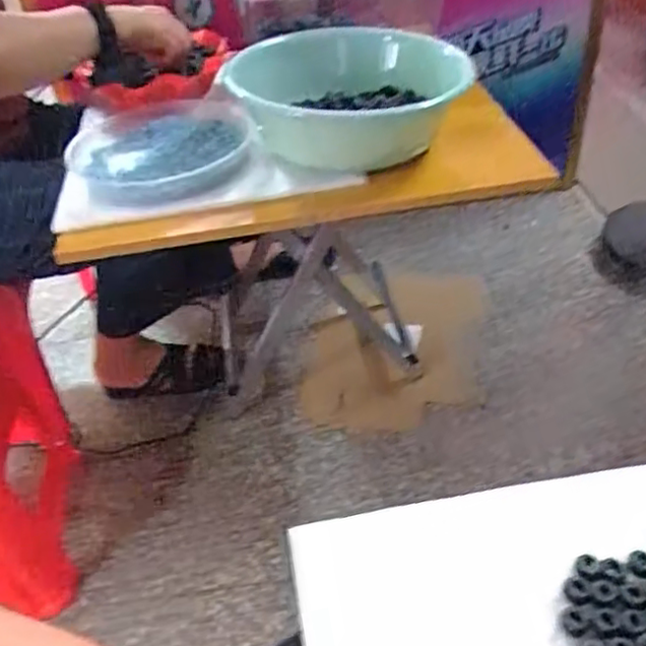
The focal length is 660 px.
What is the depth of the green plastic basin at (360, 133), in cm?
92.4
